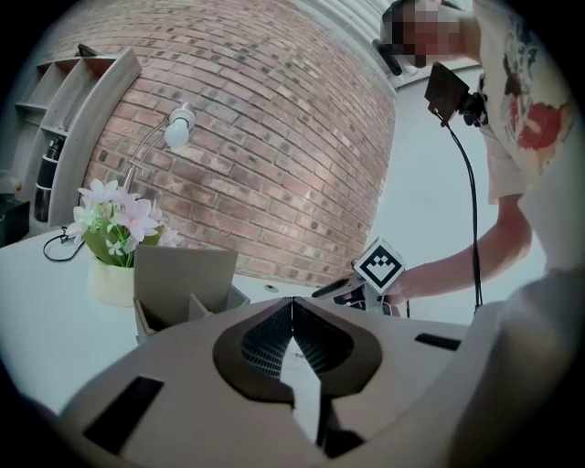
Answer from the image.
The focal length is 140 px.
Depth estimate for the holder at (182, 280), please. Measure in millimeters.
It's 147 mm away.
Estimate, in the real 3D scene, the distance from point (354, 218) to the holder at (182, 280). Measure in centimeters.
The distance is about 78.2 cm.
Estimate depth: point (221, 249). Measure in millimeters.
Its depth is about 458 mm.
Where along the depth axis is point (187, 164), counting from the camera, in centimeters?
Approximately 35.6 cm.
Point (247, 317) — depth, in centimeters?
The depth is 7.4 cm.
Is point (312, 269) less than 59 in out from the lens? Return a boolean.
true
